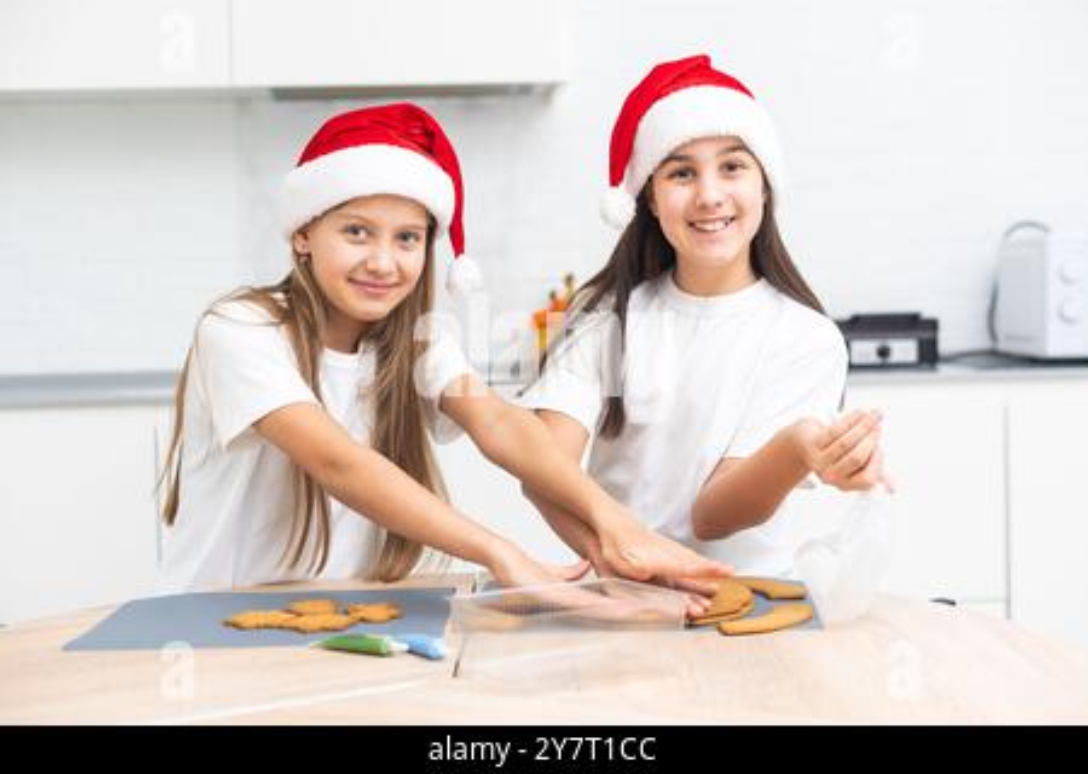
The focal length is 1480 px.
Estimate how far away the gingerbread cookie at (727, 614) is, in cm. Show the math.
Opposite edges: (689, 626), (755, 601)
Real size ~ 6.5 cm
Size in the image = sqrt((755 - 689)**2 + (626 - 601)**2) = 71 px
Depth = focal length * real size / size in the image = 1480 * 6.5 / 71 = 135.5 cm
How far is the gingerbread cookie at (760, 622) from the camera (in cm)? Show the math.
Opposite edges: (717, 630), (814, 609)
Real size ~ 9.1 cm
Size in the image = sqrt((814 - 717)**2 + (630 - 609)**2) = 99 px
Depth = focal length * real size / size in the image = 1480 * 9.1 / 99 = 136.0 cm
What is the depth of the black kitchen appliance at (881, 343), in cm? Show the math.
Opposite edges: (838, 327), (938, 327)
Real size ~ 21.0 cm
Size in the image = 938 - 838 = 100 px
Depth = focal length * real size / size in the image = 1480 * 21.0 / 100 = 310.8 cm
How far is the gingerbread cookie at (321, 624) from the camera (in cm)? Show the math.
Opposite edges: (286, 625), (357, 622)
Real size ~ 6.5 cm
Size in the image = sqrt((357 - 286)**2 + (625 - 622)**2) = 71 px
Depth = focal length * real size / size in the image = 1480 * 6.5 / 71 = 135.5 cm
